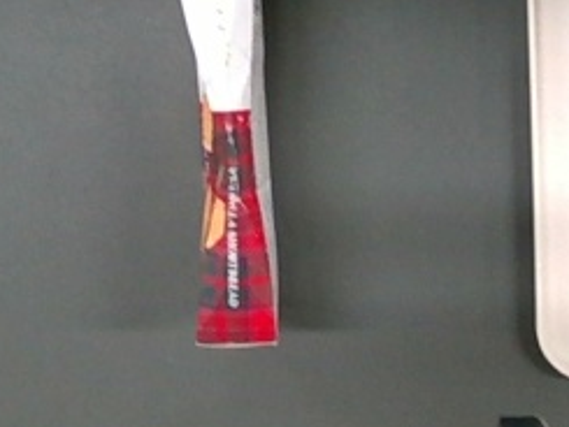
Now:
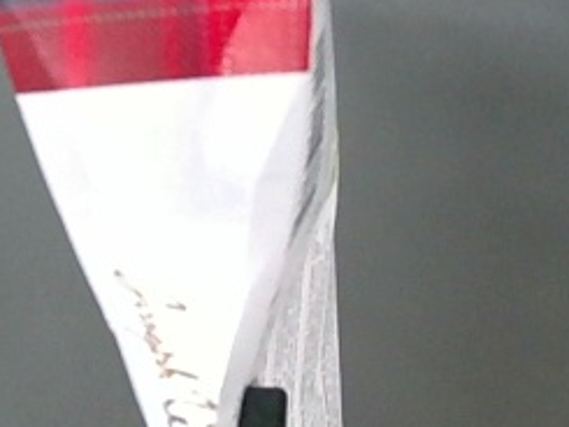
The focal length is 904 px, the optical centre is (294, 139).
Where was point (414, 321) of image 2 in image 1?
[325, 364]
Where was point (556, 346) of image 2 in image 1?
[455, 374]
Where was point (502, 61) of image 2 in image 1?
[371, 122]
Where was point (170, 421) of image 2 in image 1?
moved
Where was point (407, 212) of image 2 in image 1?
[306, 264]
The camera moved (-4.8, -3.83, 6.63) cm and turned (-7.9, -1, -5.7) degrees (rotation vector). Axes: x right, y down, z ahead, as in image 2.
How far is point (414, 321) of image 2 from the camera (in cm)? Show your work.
Match in image 1: (325, 364)
Lens distortion: small
Without the rotation = (325, 364) rotated by (7.9, 1, 5.7) degrees = (324, 238)
Disparity in x = 324 − 414 = -90 px
Pixels from centre = 324 − 294 = 30 px
Depth = (focal length × move right − pixels from centre × move ahead) ÷ disparity = (904 × (-4.8) − 30 × 6.63) ÷ (-90) = (-4339.2 − 198.9) ÷ (-90) = -4538.1 ÷ (-90) = 50.4 cm
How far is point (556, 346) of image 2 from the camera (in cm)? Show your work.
Match in image 1: (455, 374)
Lens distortion: small
Without the rotation = (455, 374) rotated by (7.9, 1, 5.7) degrees = (449, 261)
Disparity in x = 449 − 556 = -107 px
Pixels from centre = 449 − 294 = 155 px
Depth = (focal length × move right − pixels from centre × move ahead) ÷ disparity = (904 × (-4.8) − 155 × 6.63) ÷ (-107) = (-4339.2 − 1027.65) ÷ (-107) = -5366.85 ÷ (-107) = 50.2 cm
